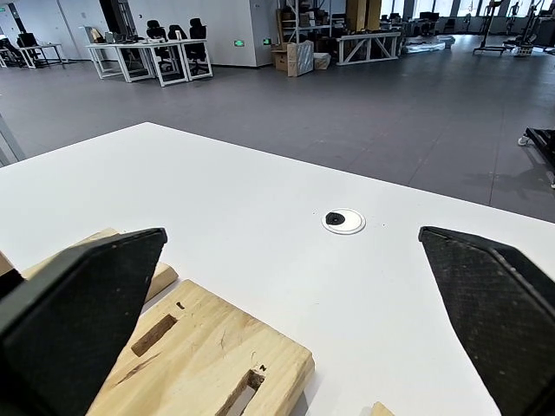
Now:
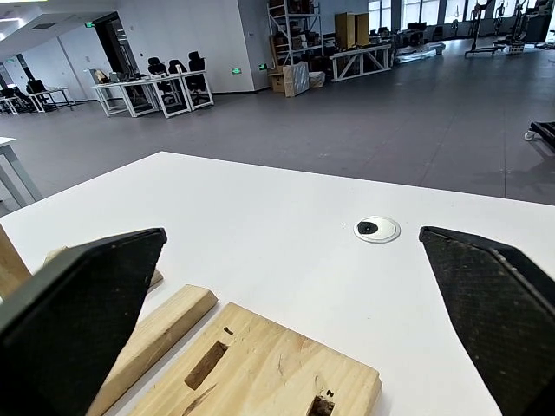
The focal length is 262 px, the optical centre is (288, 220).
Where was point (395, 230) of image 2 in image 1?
[360, 223]
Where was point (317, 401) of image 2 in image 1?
[251, 374]
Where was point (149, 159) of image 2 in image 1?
[133, 130]
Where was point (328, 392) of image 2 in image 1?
[261, 366]
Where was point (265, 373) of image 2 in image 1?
[207, 347]
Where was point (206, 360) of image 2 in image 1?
[156, 330]
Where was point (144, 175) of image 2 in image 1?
[126, 145]
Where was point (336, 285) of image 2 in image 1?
[294, 271]
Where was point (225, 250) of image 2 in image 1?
[194, 229]
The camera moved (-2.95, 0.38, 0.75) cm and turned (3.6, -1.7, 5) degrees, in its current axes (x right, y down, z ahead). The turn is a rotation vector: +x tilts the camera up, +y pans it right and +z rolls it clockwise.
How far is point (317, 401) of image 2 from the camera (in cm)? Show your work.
Same point in image 1: (251, 374)
Lens distortion: small
Without the rotation = (251, 374) rotated by (-3.6, 1.7, -5) degrees = (272, 399)
Disparity in x = 272 - 317 = -45 px
Pixels from centre = 272 - 288 = -16 px
Depth = (focal length * move right - pixels from centre * move ahead) / disparity = (262 * (-2.95) - (-16) * 0.75) / (-45) = (-772.9 - (-12)) / (-45) = -760.9 / (-45) = 16.9 cm
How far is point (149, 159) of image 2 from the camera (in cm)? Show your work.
Same point in image 1: (133, 130)
Lens distortion: small
Without the rotation = (133, 130) rotated by (-3.6, 1.7, -5) degrees = (140, 162)
Disparity in x = 140 - 149 = -9 px, too small to triangulate
Depth ~ 75.5 cm
